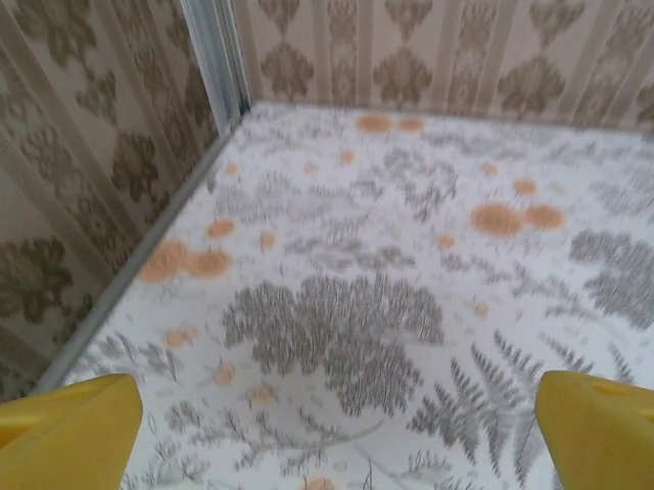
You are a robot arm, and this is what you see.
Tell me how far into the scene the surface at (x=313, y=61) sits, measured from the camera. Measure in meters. 0.477 meters.
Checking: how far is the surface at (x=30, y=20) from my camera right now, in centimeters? 26.9 centimeters.
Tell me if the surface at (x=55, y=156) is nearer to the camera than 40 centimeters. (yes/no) Yes.
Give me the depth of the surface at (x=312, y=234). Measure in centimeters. 33.8 centimeters.
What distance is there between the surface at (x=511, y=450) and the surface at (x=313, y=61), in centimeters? 44.0 centimeters.
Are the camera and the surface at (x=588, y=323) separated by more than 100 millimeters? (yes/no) Yes.
